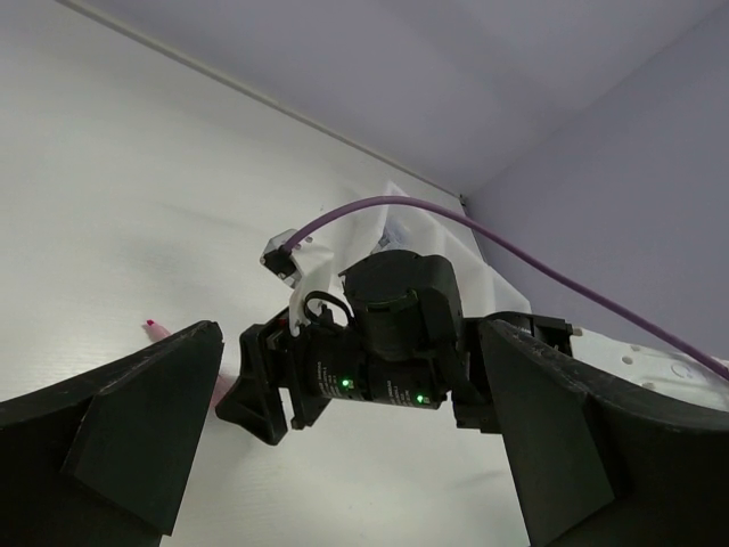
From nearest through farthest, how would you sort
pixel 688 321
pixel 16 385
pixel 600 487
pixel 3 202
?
1. pixel 600 487
2. pixel 16 385
3. pixel 3 202
4. pixel 688 321

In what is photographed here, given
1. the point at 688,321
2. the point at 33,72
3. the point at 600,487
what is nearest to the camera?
the point at 600,487

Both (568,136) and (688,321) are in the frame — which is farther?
(568,136)

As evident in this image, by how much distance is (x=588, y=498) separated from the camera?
0.263ft

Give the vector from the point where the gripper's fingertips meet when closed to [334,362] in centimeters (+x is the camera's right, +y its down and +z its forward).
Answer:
(-1.8, 4.3, 17.1)

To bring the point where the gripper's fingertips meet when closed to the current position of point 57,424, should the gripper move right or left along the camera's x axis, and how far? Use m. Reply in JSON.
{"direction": "left", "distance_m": 0.045}

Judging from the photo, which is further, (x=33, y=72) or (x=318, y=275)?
(x=33, y=72)

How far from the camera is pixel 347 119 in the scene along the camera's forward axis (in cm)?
82.8

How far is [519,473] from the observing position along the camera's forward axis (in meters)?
0.117

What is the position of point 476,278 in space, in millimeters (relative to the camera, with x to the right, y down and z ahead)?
(186, -2, 764)

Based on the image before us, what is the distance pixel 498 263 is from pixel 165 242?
747 mm

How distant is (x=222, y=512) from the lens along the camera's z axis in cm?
36.9

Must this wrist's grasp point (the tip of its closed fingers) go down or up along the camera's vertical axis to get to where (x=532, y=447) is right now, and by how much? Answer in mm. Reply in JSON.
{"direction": "down", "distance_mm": 24}

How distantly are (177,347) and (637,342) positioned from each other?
0.847 m

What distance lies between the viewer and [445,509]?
1.760 feet

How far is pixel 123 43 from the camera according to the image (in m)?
0.568

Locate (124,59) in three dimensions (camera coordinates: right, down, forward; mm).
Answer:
(-306, -277, 555)

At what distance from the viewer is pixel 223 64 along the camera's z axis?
2.253ft

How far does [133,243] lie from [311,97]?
457mm

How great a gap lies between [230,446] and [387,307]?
237 mm

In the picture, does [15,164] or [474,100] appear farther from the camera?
[474,100]

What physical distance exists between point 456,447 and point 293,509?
0.893ft

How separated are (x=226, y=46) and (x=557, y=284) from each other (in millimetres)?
737

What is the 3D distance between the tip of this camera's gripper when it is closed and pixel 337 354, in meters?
0.176

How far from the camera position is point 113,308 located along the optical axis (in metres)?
0.392

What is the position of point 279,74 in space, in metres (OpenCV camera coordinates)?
(-0.143, -0.334, 0.722)

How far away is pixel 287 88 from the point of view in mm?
745
